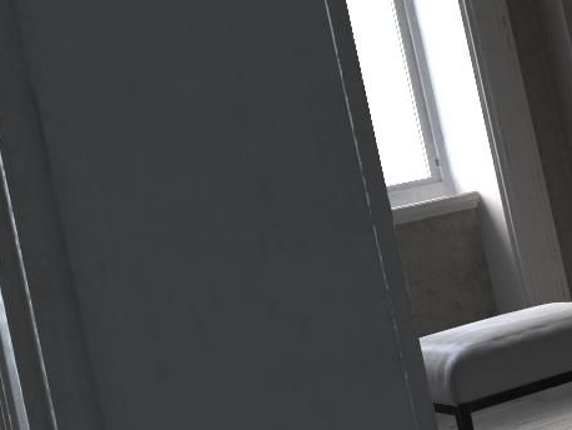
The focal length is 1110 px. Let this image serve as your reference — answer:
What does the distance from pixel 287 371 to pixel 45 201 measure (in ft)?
0.51

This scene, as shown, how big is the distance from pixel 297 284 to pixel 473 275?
4.21 m

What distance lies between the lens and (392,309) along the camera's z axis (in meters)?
0.62

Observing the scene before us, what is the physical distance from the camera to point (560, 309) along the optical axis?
140 inches

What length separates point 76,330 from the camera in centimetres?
58

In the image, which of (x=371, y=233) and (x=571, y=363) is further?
(x=571, y=363)

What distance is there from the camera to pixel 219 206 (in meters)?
0.59

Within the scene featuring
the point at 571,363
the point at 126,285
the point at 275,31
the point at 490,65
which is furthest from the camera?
the point at 490,65

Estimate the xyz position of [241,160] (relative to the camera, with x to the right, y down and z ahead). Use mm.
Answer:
(-24, -29, 598)

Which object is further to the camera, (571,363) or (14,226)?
(571,363)

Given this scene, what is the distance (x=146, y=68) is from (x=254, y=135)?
0.07 m

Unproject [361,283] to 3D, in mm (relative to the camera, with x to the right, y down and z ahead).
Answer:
(42, 38, 616)

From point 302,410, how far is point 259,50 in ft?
0.65

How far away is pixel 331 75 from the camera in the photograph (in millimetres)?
621

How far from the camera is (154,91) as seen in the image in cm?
58

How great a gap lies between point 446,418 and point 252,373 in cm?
413

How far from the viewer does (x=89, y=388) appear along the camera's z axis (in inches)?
22.6

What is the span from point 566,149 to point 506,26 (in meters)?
0.58

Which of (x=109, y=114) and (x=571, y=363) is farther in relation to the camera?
(x=571, y=363)

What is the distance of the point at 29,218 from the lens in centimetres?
57

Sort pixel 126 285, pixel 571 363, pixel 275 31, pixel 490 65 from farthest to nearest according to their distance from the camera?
1. pixel 490 65
2. pixel 571 363
3. pixel 275 31
4. pixel 126 285

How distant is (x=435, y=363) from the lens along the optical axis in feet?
10.8

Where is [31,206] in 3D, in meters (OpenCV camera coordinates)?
(-0.13, 0.00, 0.57)
